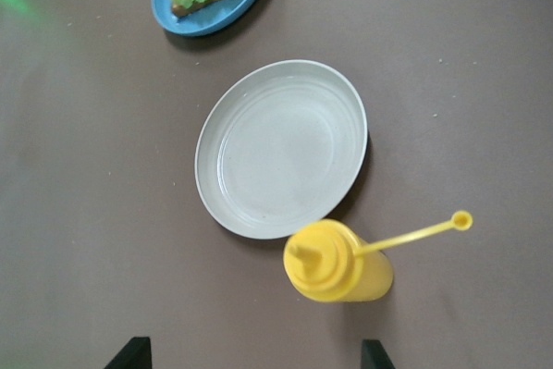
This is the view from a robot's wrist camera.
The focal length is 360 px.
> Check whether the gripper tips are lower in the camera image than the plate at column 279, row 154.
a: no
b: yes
b
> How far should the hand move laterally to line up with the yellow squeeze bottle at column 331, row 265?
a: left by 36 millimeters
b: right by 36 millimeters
b
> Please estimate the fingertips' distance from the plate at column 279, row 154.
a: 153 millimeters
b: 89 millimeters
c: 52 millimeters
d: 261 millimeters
d
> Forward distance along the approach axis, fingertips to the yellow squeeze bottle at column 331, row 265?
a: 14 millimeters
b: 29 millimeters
b
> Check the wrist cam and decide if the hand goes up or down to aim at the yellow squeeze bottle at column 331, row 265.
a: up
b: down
a
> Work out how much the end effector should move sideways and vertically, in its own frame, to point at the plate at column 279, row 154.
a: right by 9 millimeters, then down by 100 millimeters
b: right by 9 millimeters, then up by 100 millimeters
b
